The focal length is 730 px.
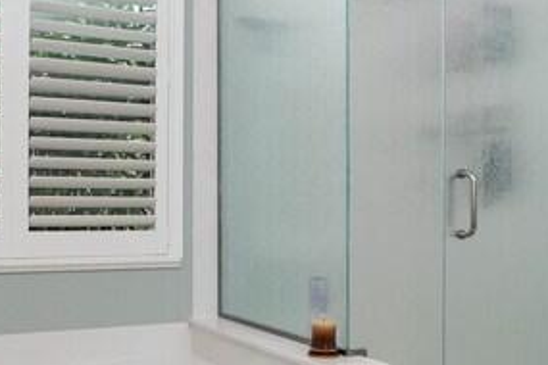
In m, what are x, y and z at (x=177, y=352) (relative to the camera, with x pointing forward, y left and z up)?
(2.95, 0.40, -0.70)

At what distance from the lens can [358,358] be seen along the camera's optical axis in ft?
7.07

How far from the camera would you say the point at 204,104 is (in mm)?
3047

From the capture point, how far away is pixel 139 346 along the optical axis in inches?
113

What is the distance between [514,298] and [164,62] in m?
1.61

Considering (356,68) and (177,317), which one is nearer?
(356,68)

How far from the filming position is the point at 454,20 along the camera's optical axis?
2.47m

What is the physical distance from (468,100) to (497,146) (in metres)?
0.20

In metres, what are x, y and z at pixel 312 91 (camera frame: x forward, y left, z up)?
(2.42, -0.12, 0.30)

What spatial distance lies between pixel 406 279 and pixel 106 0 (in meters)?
1.57

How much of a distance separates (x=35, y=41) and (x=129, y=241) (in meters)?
0.84

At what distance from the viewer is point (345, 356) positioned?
2.17m

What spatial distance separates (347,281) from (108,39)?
1.38 meters

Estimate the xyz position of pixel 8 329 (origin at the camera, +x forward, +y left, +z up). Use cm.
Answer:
(266, 99, -55)

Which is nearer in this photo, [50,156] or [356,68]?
[356,68]

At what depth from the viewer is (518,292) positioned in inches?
102

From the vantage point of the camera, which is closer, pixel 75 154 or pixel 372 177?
pixel 372 177

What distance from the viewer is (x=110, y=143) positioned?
282cm

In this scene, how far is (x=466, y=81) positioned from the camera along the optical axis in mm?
2484

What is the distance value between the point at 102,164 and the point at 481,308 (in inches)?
58.9

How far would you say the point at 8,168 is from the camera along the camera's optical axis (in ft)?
8.64
